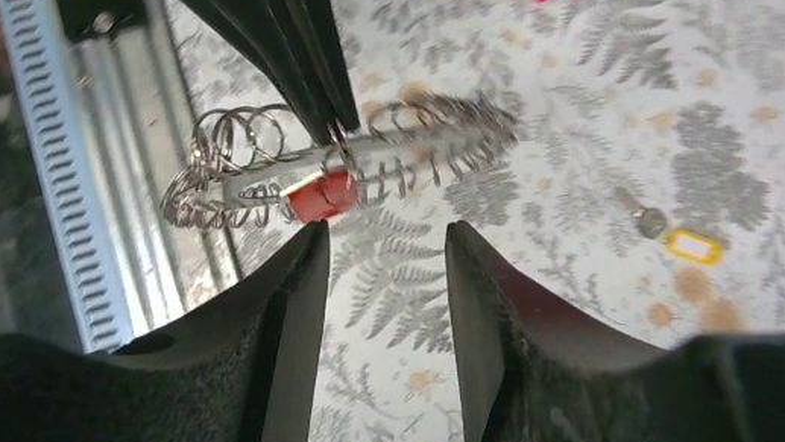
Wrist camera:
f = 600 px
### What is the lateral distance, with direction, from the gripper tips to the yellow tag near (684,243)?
24.7 cm right

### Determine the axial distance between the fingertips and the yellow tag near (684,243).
18.3 cm

